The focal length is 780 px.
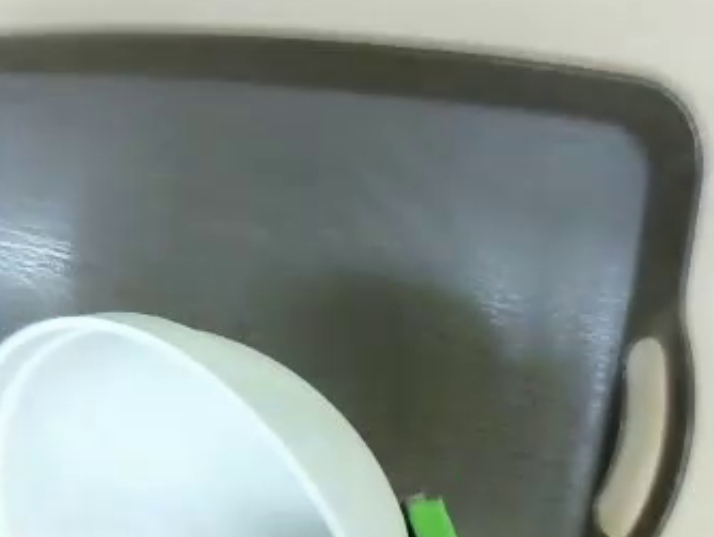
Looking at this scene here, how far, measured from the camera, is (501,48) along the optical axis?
32.6 centimetres

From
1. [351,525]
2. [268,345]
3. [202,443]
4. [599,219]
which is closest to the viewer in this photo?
[351,525]

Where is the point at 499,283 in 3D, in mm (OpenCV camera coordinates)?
(60, 6, 323)

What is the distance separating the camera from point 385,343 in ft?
1.10

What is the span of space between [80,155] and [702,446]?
0.33m

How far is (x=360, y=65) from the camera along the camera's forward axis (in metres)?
0.32

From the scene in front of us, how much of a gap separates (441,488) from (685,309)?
13.1 centimetres

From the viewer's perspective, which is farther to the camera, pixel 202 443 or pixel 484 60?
pixel 484 60

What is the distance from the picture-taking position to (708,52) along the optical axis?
0.988 ft

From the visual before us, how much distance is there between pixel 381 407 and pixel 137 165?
0.549 ft

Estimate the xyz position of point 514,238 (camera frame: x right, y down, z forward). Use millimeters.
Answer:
(66, -13, 322)

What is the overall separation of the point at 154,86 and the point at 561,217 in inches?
8.07

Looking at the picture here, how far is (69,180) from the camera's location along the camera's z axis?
1.258ft

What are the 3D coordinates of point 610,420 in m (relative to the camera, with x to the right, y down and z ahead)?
(0.107, 0.063, 0.310)

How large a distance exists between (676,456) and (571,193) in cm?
11.6

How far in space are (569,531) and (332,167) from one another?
0.627ft

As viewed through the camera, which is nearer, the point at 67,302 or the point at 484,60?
the point at 484,60

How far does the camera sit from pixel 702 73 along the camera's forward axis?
0.30 metres

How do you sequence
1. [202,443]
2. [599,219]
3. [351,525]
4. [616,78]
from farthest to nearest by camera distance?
[599,219]
[616,78]
[202,443]
[351,525]

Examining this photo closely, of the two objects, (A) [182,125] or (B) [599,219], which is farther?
(A) [182,125]

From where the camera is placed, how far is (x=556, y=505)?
31.6 cm

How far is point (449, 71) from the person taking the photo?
311mm

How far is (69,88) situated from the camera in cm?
38.5
